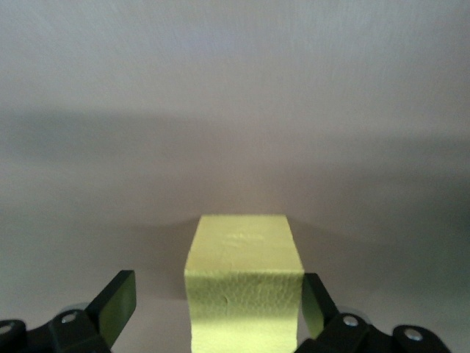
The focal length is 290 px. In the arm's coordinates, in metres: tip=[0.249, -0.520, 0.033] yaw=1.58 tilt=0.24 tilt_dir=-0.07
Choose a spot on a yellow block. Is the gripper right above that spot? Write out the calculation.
Yellow block: pixel (242, 283)
Spot straight below the gripper: (219, 287)
Error right in the image ≈ 0.014 m
Error up in the image ≈ 0.020 m
Image right, in the arm's axes = (cos(yaw), sin(yaw)) = (cos(1.58), sin(1.58)) = (-0.009, 1.000)
Image up, in the arm's axes = (-sin(yaw), cos(yaw)) = (-1.000, -0.009)
Move = error right × image right + error up × image up = 0.014 × (-0.009, 1.000) + 0.020 × (-1.000, -0.009) = (-0.020, 0.014) m
Target = tip + move = (0.249, -0.520) + (-0.020, 0.014) = (0.229, -0.506) m
Distance to move = √((-0.020)² + 0.014²) = 0.024 m
Lined up (within 0.02 m)? 0.024 ≥ 0.02, so no
